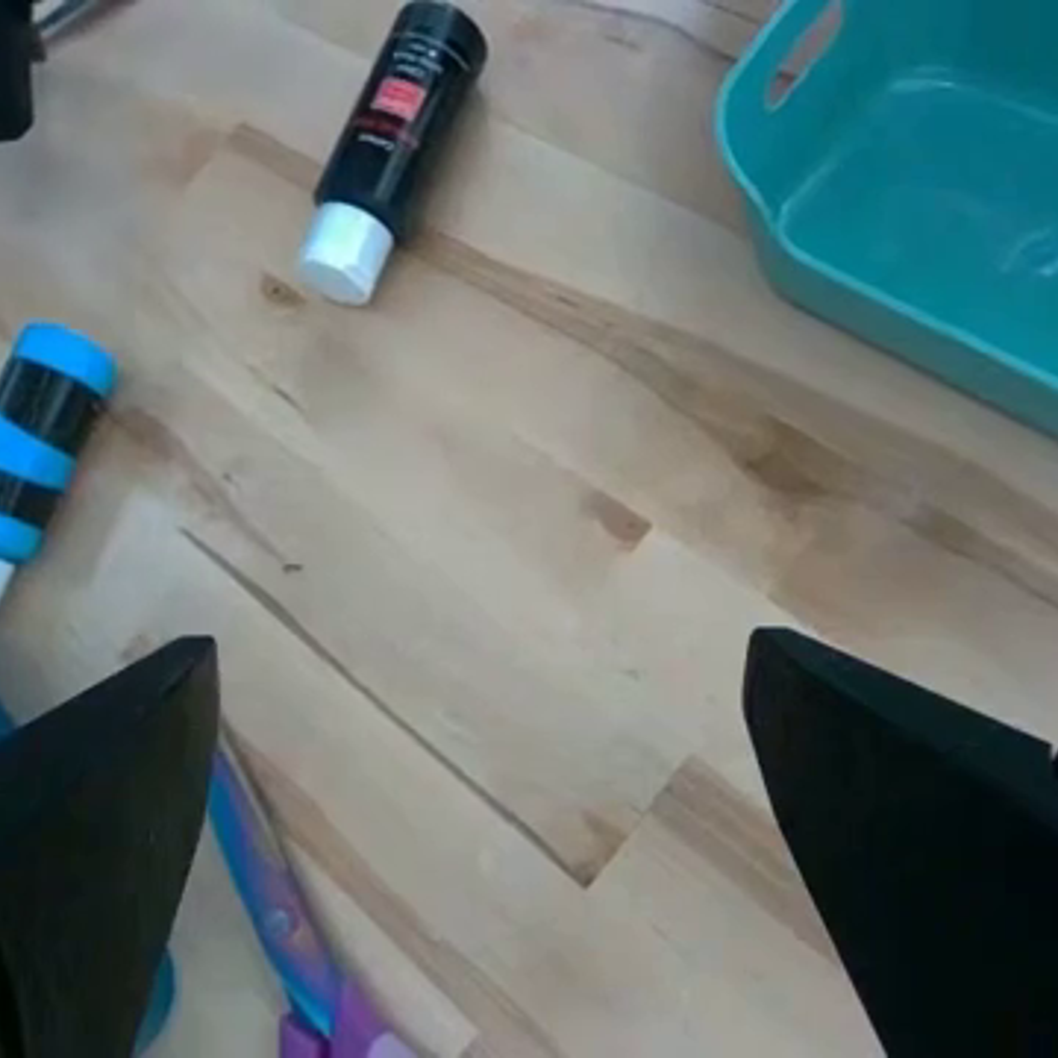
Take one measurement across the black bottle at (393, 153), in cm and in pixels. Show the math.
Physical size ≈ 2.9 cm
Endpoints: (344, 129), (426, 169)
Size in pixels = √((426 - 344)² + (169 - 129)²) = 91 px
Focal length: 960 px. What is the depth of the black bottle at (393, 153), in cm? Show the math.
Distance from the camera = focal length × physical size / size in pixels = 960 × 2.9 / 91 = 30.6 cm
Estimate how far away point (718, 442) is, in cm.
26.6
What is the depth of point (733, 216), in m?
0.286
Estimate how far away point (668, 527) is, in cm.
26.3
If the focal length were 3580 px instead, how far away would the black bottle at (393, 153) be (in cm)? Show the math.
Distance from the camera = focal length × physical size / size in pixels = 3580 × 2.9 / 91 = 114.1 cm
